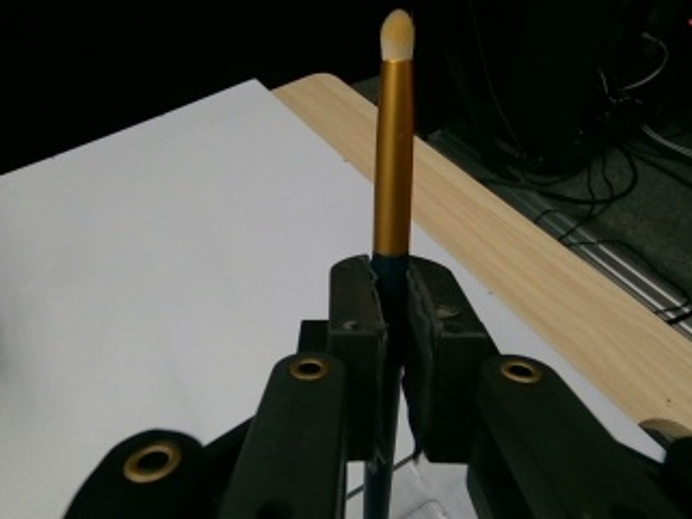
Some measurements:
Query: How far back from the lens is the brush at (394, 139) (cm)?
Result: 9.0 cm
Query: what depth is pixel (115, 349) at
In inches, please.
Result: 13.7 in
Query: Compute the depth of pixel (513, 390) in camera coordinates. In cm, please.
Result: 6.5 cm
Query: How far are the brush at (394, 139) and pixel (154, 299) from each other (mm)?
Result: 333 mm
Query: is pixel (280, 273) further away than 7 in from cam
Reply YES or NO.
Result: YES
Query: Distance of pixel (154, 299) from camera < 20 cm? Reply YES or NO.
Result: NO
